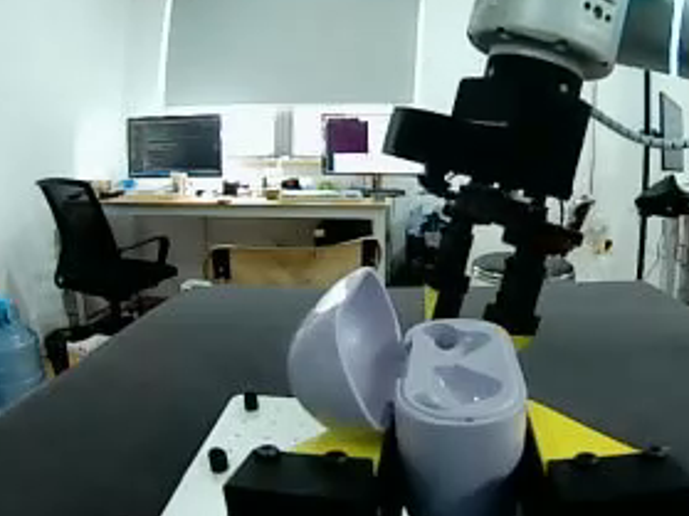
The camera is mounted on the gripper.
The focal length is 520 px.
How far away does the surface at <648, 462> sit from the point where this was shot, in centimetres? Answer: 7.7 centimetres
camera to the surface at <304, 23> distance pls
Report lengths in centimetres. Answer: 275.5 centimetres
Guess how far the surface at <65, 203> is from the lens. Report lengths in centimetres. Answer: 201.7 centimetres
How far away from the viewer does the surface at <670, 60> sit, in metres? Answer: 0.291 metres
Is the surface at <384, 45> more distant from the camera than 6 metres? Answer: No
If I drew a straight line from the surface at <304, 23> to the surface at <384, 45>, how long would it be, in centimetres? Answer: 48.0 centimetres
